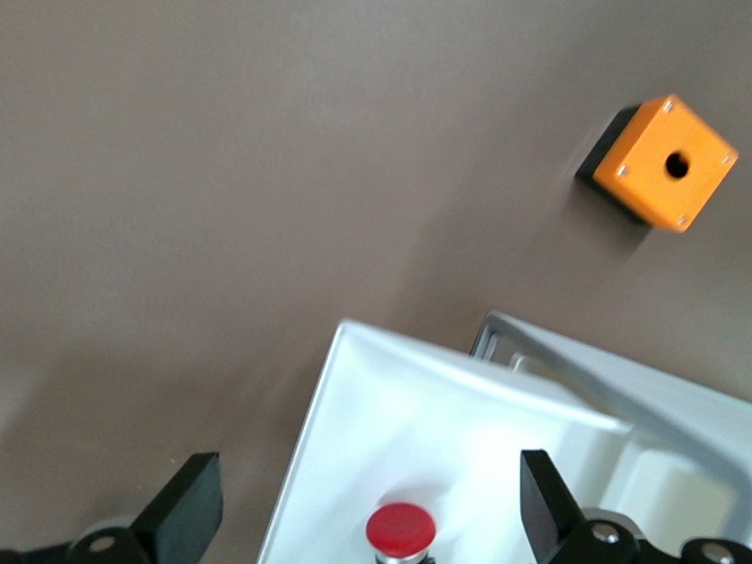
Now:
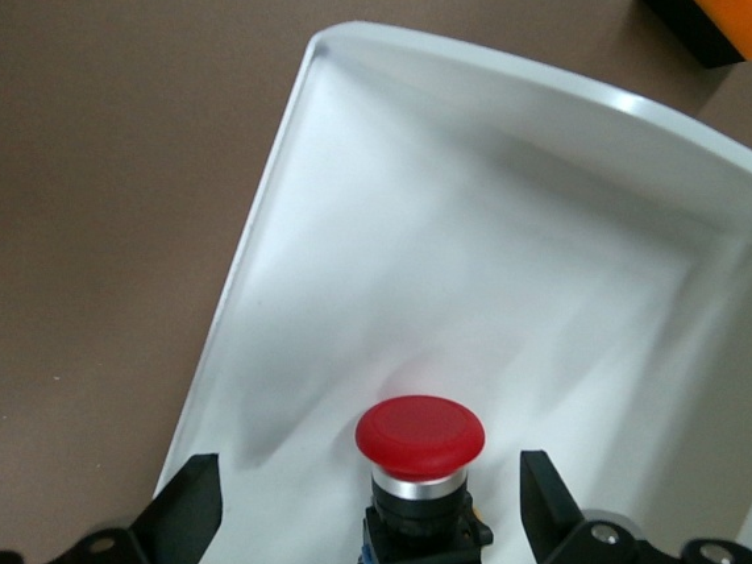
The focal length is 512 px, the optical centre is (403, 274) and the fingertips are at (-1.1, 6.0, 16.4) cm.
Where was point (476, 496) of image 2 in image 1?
[439, 560]
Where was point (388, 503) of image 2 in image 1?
out of view
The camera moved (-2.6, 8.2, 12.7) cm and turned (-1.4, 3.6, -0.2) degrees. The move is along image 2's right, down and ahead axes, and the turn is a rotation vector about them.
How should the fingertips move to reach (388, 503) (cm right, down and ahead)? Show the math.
Match in image 1: out of view, so can't triangulate
Depth by eye ~ 15.3 cm
Right of the camera = (x - centre x) * depth / focal length = (388 - 403) * 15.3 / 512 = -0.4 cm
Down from the camera = (y - centre y) * depth / focal length = (503 - 274) * 15.3 / 512 = 6.8 cm
From the fingertips = (right, down, depth) - fingertips = (-0.4, 6.8, 15.3) - (-1.1, 6.0, 16.4) = (0.7, 0.8, -1.1) cm
Would closing now pinch that exact spot? yes
